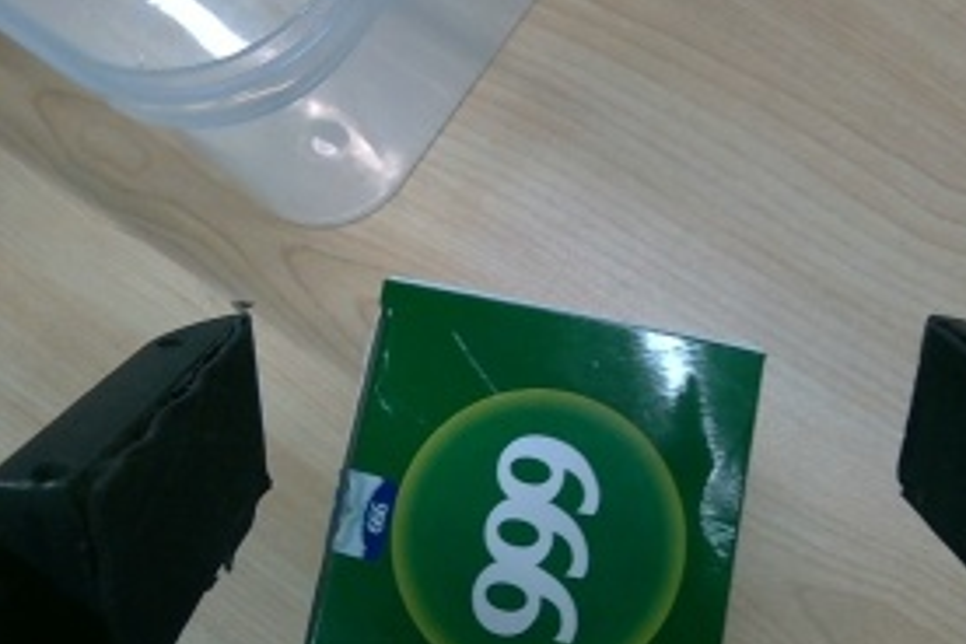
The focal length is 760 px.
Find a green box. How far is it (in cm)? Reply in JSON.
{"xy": [533, 554], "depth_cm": 13.8}
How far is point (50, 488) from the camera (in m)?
0.059
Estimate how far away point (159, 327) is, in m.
0.225
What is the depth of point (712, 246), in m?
0.227
